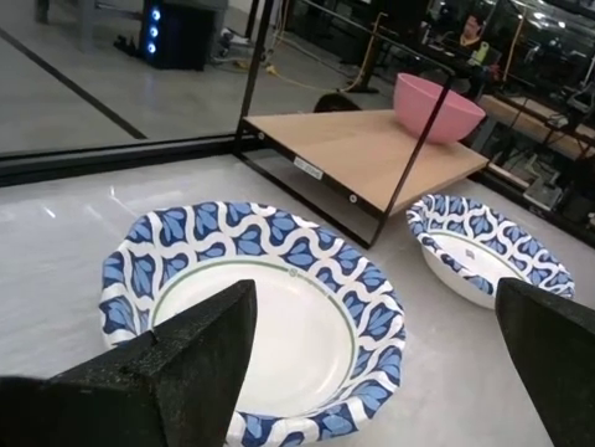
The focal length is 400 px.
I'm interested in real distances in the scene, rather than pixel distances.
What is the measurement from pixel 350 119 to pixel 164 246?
397mm

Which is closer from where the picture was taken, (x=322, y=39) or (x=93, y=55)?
(x=93, y=55)

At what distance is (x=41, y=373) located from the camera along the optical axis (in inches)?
8.53

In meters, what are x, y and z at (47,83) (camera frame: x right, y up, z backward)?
(-1.350, 0.759, -2.337)

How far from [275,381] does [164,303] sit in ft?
0.273

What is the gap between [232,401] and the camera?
9.1 cm

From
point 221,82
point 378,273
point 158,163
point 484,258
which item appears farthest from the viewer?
point 221,82

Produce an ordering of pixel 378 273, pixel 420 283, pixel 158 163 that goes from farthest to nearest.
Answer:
pixel 158 163, pixel 420 283, pixel 378 273

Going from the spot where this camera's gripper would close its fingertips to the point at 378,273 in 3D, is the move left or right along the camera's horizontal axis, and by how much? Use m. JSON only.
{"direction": "right", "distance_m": 0.037}

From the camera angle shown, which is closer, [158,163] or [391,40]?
[158,163]

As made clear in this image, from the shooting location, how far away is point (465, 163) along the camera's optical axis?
2.012 feet

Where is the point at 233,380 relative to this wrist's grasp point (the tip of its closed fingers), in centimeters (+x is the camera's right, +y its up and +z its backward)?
(-3.6, -1.5, 1.6)

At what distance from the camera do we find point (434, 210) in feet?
1.479

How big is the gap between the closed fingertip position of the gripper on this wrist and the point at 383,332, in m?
0.155

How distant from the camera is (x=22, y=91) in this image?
219.3cm

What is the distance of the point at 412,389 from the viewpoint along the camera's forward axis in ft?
0.882

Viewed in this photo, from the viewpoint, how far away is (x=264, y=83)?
3.561 metres

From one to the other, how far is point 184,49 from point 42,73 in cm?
102.2

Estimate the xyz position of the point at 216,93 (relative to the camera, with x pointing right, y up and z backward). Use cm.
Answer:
(-57.7, 93.9, -299.5)

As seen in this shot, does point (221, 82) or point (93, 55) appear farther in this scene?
point (221, 82)

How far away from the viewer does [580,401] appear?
0.069 metres

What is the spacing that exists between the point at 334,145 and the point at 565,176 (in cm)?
50.0

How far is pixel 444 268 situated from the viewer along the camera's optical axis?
356mm

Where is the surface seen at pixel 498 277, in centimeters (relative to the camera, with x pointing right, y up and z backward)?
(22.4, -6.0, -42.4)

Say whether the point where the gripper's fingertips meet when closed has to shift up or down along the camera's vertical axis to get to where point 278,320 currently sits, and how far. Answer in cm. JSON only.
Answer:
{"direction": "down", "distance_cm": 4.7}

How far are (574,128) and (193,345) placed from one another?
2.120m
